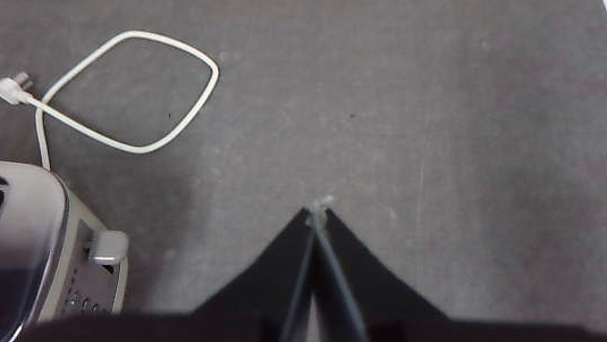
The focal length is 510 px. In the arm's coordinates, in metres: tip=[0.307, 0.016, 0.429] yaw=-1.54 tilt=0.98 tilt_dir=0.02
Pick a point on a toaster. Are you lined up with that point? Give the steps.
Toaster: pixel (20, 257)
Going straight down, the gripper lands: below the image
Offset right in the image ≈ -0.203 m
Offset up in the image ≈ 0.067 m
Image right, in the arm's axes = (cos(yaw), sin(yaw)) = (cos(-1.54), sin(-1.54)) = (0.031, -1.000)
Image up, in the arm's axes = (-sin(yaw), cos(yaw)) = (1.000, 0.031)
Move = offset right × image right + offset up × image up = -0.203 × (0.031, -1.000) + 0.067 × (1.000, 0.031) = (0.061, 0.205) m
Goal = tip + move = (0.307, 0.016) + (0.061, 0.205) = (0.368, 0.221) m
Length of the move = √(0.061² + 0.205²) = 0.214 m
Lined up (within 0.02 m)? 0.214 ≥ 0.02, so no
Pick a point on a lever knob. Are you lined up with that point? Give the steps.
Lever knob: pixel (107, 247)
Going straight down, the gripper lands: below the image
Offset right in the image ≈ -0.164 m
Offset up in the image ≈ 0.092 m
Image right, in the arm's axes = (cos(yaw), sin(yaw)) = (cos(-1.54), sin(-1.54)) = (0.031, -1.000)
Image up, in the arm's axes = (-sin(yaw), cos(yaw)) = (1.000, 0.031)
Move = offset right × image right + offset up × image up = -0.164 × (0.031, -1.000) + 0.092 × (1.000, 0.031) = (0.087, 0.167) m
Goal = tip + move = (0.307, 0.016) + (0.087, 0.167) = (0.394, 0.183) m
Length of the move = √(0.087² + 0.167²) = 0.188 m
Lined up (within 0.02 m)? 0.188 ≥ 0.02, so no
